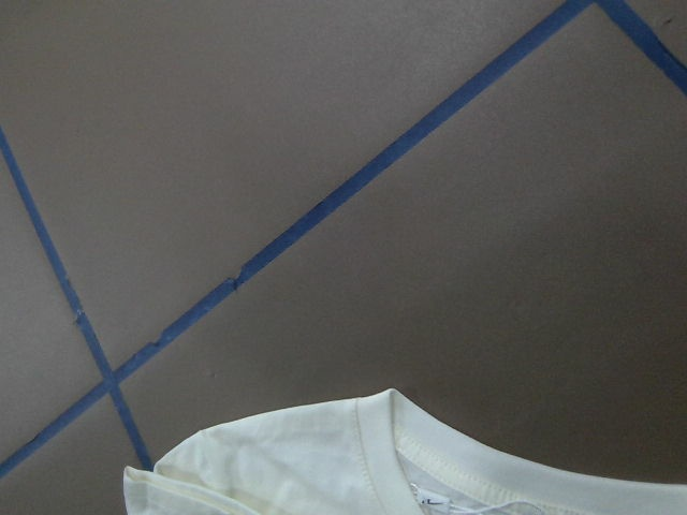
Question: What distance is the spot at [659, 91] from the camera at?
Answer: Looks like 24.3cm.

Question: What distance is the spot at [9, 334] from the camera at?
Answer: Looks like 40.8cm.

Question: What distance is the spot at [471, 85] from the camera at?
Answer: Looks like 27.8cm.

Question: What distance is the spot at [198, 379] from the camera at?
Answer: Looks like 33.0cm.

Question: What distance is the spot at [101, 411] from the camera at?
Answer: Looks like 36.0cm.

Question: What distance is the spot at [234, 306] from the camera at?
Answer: Looks like 32.5cm.

